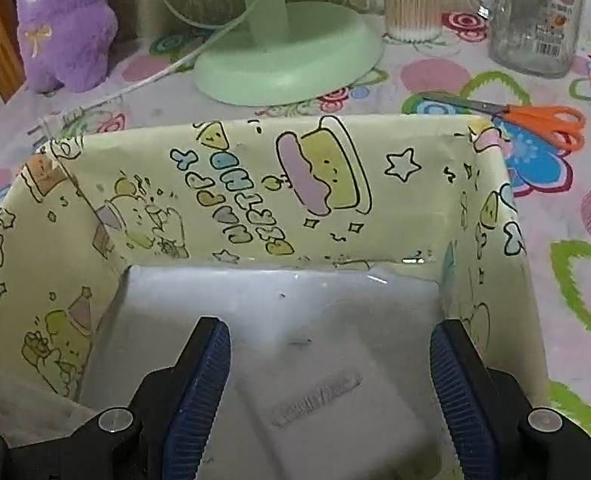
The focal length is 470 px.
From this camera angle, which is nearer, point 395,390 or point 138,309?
point 395,390

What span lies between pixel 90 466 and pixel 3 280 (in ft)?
0.43

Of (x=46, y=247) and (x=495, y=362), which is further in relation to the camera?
(x=46, y=247)

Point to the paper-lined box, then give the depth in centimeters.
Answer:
(256,178), 19.1 centimeters

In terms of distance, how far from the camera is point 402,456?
0.18 m

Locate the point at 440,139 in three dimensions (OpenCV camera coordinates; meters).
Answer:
(0.054, -0.038, 0.167)

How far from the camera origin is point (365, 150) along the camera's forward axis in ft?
0.57

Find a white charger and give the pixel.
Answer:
(340, 438)

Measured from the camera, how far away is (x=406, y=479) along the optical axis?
0.17 metres

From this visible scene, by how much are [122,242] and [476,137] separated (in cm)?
18.2

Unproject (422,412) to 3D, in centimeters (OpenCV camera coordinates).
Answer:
(5.4, 7.6, 18.7)

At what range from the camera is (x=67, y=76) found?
17.08 inches

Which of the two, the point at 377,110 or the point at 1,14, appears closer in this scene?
the point at 377,110

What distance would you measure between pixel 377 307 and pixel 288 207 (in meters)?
0.07

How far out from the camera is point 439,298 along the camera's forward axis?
0.22 meters

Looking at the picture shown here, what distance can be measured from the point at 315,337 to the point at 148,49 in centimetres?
41.0

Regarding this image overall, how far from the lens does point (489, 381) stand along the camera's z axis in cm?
8.8

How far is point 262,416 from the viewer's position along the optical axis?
20.0 cm

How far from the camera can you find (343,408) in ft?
0.64
